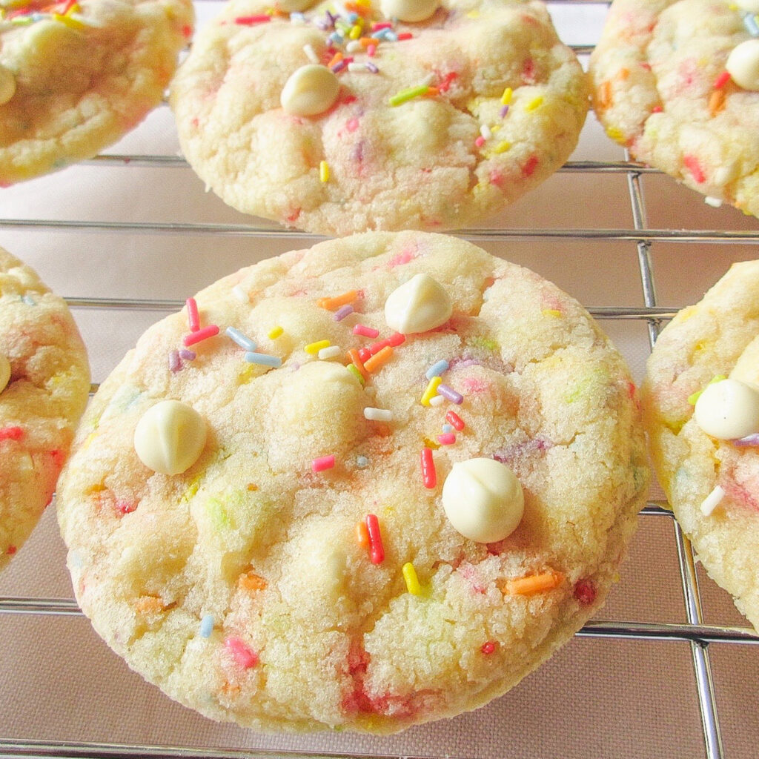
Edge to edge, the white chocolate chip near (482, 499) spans 1.0 cm.
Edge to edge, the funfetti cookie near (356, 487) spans 7.3 cm.
